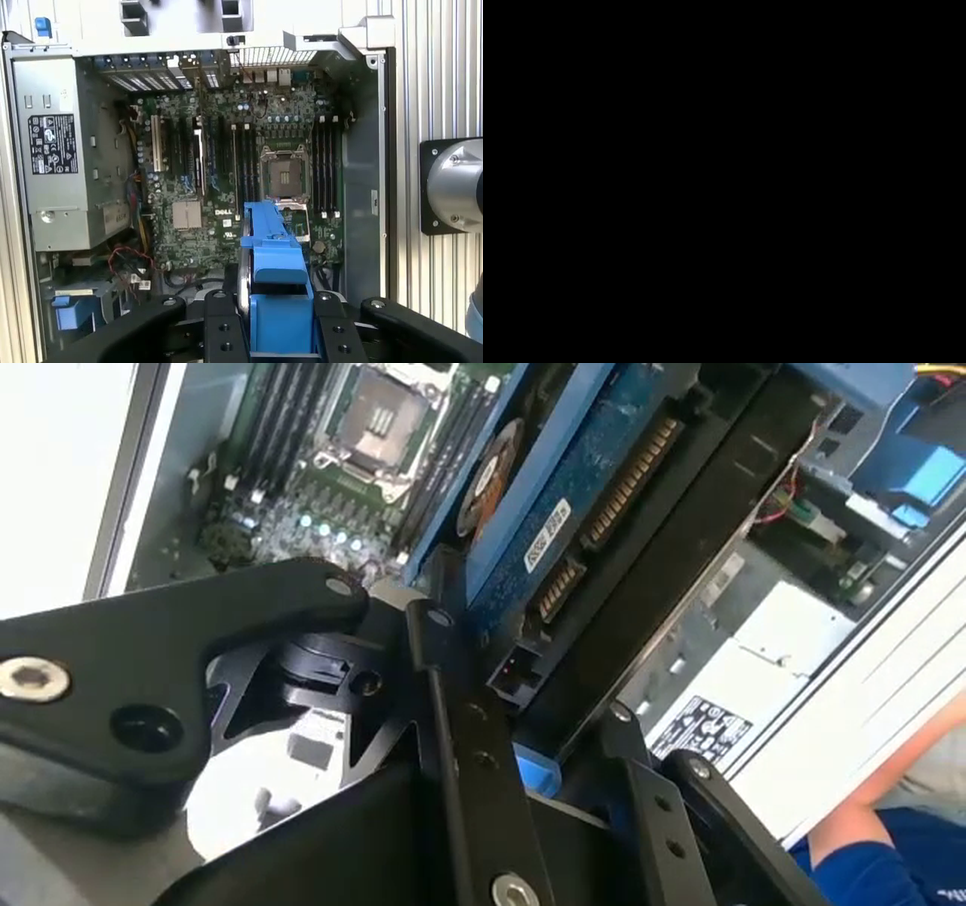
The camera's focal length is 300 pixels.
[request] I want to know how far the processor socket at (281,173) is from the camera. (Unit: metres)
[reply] 0.481 m
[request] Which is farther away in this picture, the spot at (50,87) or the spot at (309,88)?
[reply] The spot at (309,88)
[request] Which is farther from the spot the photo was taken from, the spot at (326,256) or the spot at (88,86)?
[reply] The spot at (326,256)
